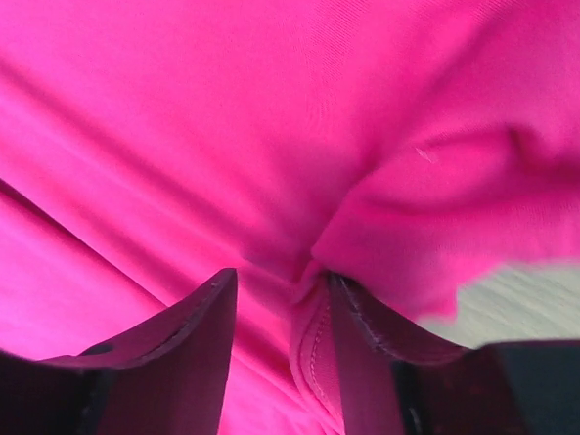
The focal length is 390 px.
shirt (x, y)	column 226, row 105
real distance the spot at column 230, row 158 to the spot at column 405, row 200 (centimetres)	6.3
